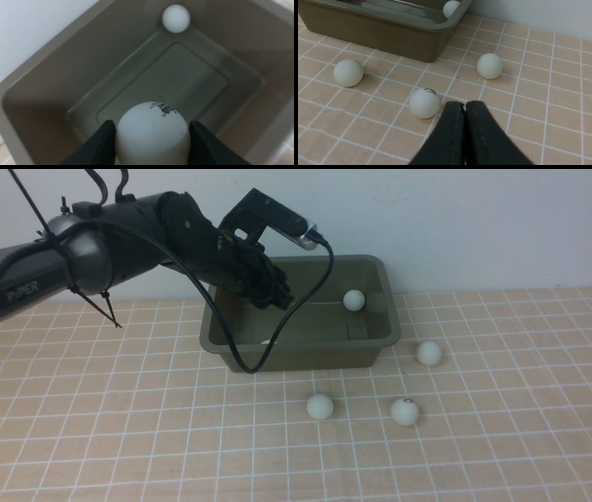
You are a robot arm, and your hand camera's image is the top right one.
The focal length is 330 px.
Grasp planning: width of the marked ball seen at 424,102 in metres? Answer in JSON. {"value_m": 0.041}
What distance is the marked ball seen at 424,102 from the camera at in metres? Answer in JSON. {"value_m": 0.425}
